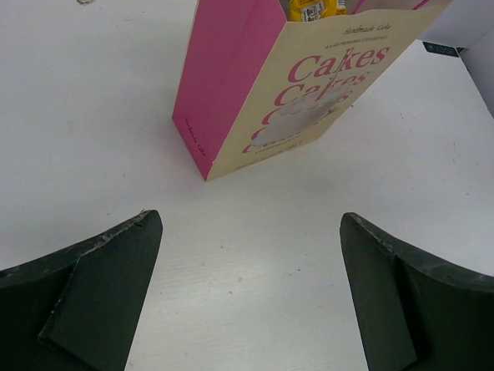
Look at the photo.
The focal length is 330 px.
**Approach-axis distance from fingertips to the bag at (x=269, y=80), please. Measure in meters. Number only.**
0.159

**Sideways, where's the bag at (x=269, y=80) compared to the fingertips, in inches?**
0.5 right

